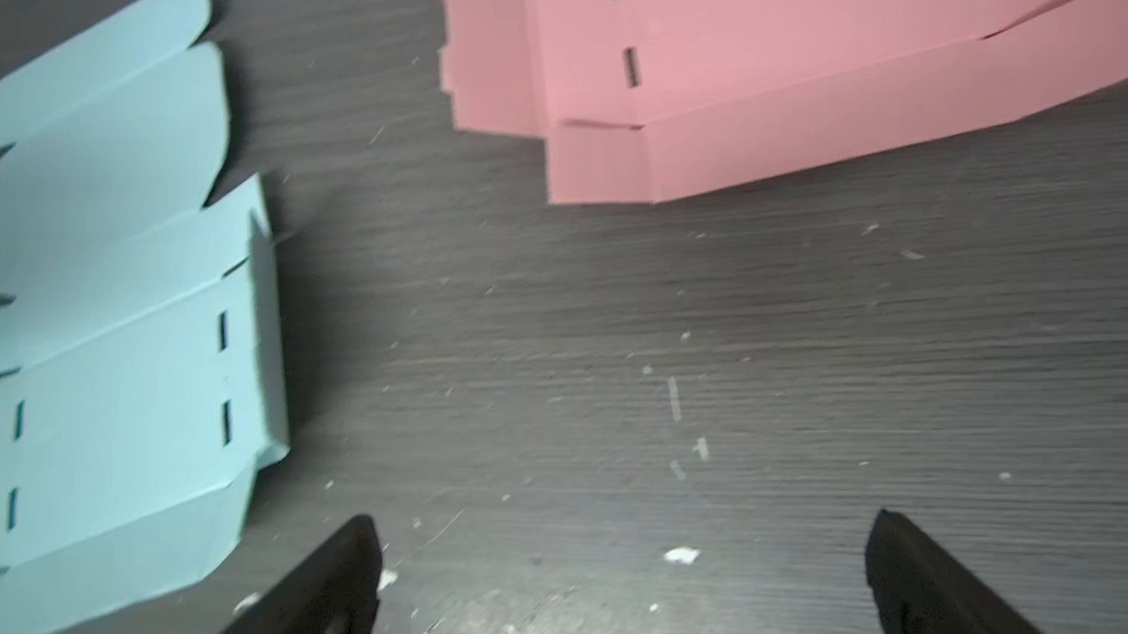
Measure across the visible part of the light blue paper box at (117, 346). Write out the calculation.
Real span ≈ 32.5 cm
Edges: (117, 13), (117, 608)
Apparent span = 608 − 13 = 595 px
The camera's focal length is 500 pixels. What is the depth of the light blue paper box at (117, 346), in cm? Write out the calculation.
Distance = focal length × real span / apparent span = 500 × 32.5 / 595 = 27.3 cm
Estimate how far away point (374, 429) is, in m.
0.239
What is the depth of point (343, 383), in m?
0.246
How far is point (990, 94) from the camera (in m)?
0.194
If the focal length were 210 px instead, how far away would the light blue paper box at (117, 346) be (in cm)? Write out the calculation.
Distance = focal length × real span / apparent span = 210 × 32.5 / 595 = 11.5 cm
